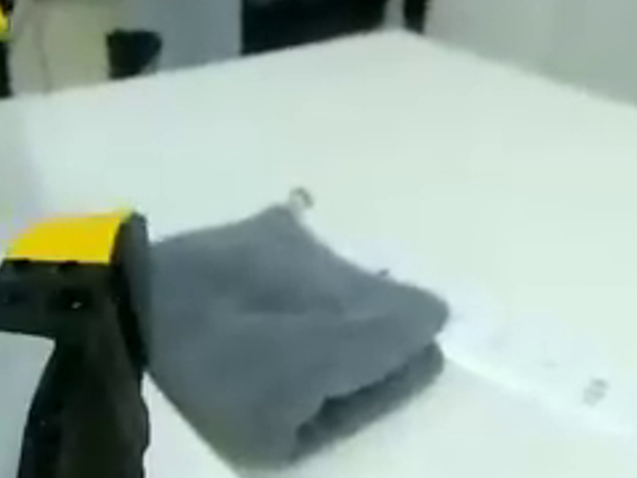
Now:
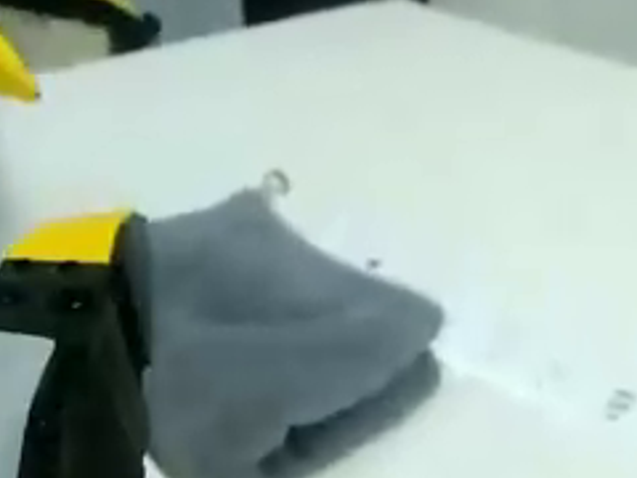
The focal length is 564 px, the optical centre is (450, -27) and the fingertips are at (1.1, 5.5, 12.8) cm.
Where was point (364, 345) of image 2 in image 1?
[383, 334]
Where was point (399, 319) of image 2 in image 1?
[410, 315]
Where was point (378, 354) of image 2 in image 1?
[394, 341]
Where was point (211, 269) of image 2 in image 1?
[252, 269]
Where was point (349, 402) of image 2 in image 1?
[372, 379]
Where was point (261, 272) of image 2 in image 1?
[294, 272]
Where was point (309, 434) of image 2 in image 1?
[337, 406]
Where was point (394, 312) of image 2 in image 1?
[405, 308]
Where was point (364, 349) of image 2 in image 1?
[383, 337]
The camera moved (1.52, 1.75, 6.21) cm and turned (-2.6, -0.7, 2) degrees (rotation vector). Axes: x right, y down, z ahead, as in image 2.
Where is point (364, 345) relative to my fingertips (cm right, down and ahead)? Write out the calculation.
Match in image 1: (383, 334)
Lens distortion: too large to triangulate
Depth ≈ 25.3 cm
Right of the camera ≈ -4.6 cm
Down from the camera ≈ 20.0 cm
From the fingertips = (right, down, depth) − fingertips = (-4.6, 20.0, 25.3) − (1.1, 5.5, 12.8) = (-5.7, 14.5, 12.5) cm
Would the fingertips close on that exact spot? no
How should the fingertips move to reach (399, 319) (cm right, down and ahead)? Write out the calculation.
Match in image 1: (410, 315)
Lens distortion: too large to triangulate
Depth ≈ 27.2 cm
Right of the camera ≈ -2.9 cm
Down from the camera ≈ 19.4 cm
From the fingertips = (right, down, depth) − fingertips = (-2.9, 19.4, 27.2) − (1.1, 5.5, 12.8) = (-4.0, 13.9, 14.4) cm
Would the fingertips close on that exact spot? no
